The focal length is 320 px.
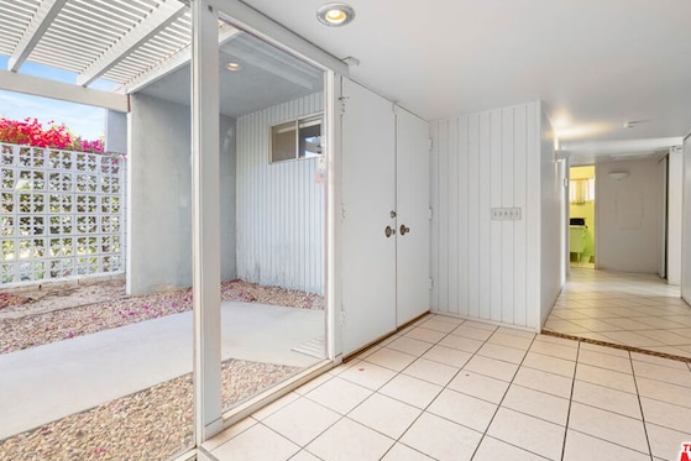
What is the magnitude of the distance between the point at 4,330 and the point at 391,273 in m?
2.99

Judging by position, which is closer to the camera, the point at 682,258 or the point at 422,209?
the point at 422,209

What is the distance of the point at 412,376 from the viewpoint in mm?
2381

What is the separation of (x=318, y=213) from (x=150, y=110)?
1873 mm

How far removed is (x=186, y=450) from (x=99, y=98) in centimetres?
246

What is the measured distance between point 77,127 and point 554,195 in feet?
16.8

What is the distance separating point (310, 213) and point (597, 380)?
303cm

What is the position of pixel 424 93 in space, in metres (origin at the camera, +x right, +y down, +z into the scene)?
(0.74, -1.30, 2.98)

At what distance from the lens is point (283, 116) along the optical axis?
3.64m

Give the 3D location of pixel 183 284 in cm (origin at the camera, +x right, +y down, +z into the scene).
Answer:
(-102, 34, 200)

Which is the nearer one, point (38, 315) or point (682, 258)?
point (38, 315)

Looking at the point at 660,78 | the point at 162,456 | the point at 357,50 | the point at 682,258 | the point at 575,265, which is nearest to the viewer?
the point at 162,456

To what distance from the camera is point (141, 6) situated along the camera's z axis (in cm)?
187

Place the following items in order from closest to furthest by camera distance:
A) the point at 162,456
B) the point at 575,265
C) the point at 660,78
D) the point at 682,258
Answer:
the point at 162,456 → the point at 660,78 → the point at 682,258 → the point at 575,265

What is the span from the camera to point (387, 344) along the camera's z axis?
2979mm

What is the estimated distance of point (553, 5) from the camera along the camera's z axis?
5.63 feet

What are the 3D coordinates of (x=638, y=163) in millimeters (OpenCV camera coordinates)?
(6069, -1396, 6691)

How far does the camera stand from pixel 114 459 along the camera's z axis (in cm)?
158

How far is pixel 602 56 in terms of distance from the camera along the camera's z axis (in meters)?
2.27

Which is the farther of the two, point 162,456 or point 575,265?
point 575,265

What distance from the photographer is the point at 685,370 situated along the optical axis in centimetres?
247

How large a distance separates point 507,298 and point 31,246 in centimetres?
416

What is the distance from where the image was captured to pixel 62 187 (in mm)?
2436
